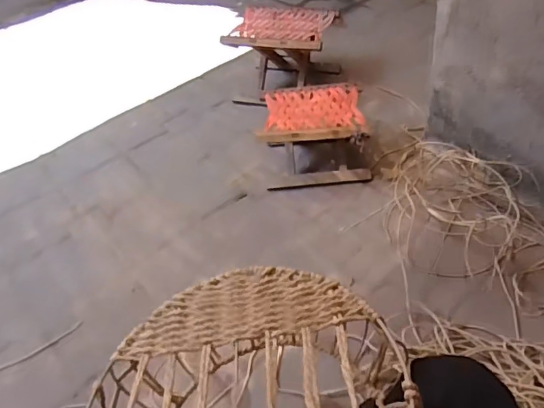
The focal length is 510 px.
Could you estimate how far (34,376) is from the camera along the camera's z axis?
3.481 ft

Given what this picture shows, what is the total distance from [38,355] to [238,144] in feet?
2.524

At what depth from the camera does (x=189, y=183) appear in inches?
57.34

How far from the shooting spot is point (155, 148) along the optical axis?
5.244ft

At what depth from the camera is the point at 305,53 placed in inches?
65.54

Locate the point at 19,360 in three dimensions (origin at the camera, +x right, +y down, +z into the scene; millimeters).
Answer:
(-508, 316, 1090)

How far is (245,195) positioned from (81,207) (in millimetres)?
447

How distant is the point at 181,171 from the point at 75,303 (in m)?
0.485

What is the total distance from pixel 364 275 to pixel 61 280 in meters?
0.698

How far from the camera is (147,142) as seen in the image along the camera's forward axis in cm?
163.1

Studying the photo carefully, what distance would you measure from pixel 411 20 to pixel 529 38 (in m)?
1.028

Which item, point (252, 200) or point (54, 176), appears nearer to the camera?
point (252, 200)

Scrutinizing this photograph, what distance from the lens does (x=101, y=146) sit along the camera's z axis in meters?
1.631

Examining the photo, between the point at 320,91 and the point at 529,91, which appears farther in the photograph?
the point at 320,91

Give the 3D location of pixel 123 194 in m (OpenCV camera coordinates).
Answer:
(-0.412, -0.028, 1.461)

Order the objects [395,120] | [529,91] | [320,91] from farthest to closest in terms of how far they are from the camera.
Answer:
[395,120] → [320,91] → [529,91]

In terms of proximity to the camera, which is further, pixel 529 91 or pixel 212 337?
pixel 529 91

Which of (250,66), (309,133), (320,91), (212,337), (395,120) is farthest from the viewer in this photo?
(250,66)

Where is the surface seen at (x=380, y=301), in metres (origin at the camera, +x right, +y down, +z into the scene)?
(0.242, 0.214, 1.113)

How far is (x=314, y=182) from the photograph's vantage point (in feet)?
4.477

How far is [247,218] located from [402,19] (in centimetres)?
118.4

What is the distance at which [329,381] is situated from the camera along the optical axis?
943mm

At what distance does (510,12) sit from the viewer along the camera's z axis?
1008mm
